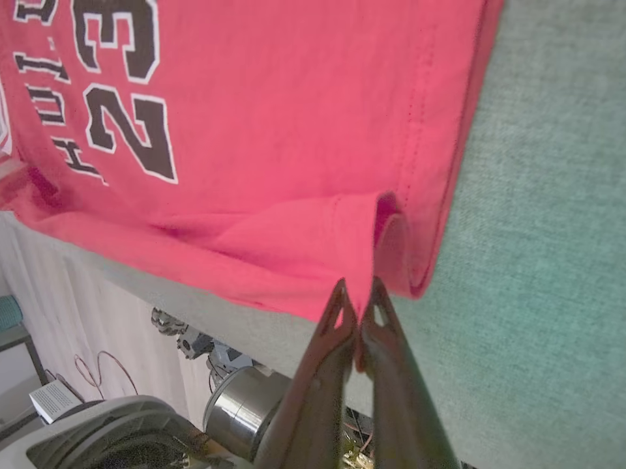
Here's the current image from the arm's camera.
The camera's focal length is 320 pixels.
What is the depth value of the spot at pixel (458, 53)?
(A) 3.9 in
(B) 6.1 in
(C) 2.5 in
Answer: (A)
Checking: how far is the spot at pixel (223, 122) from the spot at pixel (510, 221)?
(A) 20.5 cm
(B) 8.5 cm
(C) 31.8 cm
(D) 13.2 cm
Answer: (D)
